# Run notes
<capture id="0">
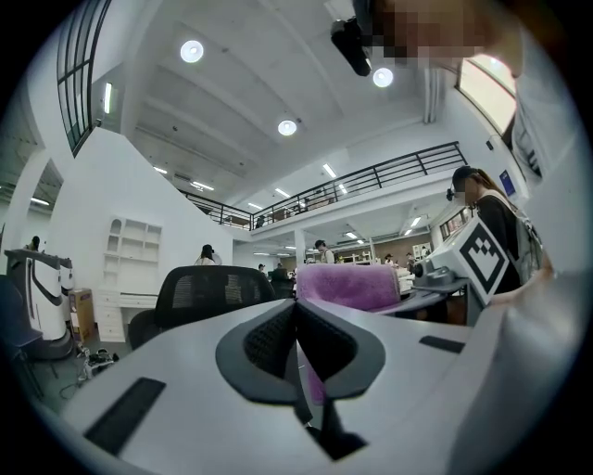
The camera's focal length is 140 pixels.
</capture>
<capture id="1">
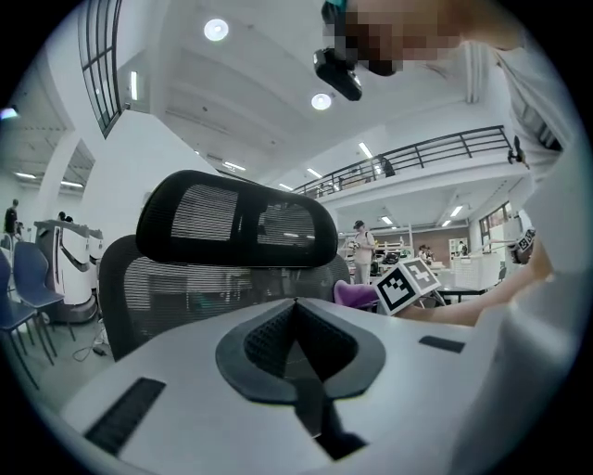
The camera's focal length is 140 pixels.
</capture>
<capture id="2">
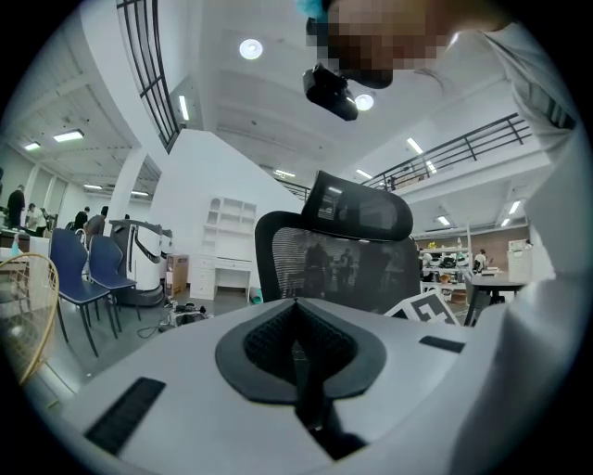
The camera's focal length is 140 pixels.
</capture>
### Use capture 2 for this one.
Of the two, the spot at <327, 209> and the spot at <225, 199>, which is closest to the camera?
The spot at <327, 209>

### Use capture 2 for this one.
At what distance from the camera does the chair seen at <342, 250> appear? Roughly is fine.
1 ft

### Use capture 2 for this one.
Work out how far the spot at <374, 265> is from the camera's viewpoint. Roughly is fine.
1 ft

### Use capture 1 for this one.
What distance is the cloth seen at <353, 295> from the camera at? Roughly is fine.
1 ft

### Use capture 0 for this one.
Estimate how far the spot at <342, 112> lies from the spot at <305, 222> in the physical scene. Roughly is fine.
13 ft

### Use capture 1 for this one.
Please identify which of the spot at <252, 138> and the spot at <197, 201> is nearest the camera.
The spot at <197, 201>

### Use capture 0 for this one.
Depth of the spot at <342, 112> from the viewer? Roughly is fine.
12 ft

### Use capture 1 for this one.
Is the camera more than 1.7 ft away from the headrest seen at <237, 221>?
No

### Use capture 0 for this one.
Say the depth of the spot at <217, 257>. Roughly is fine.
10 ft

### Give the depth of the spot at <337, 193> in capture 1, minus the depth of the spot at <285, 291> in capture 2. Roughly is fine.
12 ft

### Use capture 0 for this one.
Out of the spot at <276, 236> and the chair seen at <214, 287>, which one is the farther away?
The spot at <276, 236>

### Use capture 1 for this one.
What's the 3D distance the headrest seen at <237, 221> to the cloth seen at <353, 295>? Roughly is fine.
1 ft

